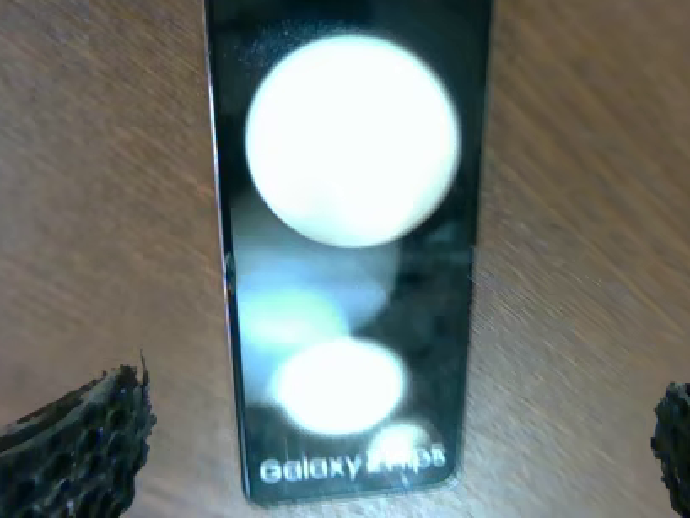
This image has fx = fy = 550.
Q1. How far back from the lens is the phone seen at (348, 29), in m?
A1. 0.139

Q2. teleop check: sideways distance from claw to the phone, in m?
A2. 0.016 left

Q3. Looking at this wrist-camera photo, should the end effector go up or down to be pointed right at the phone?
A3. up

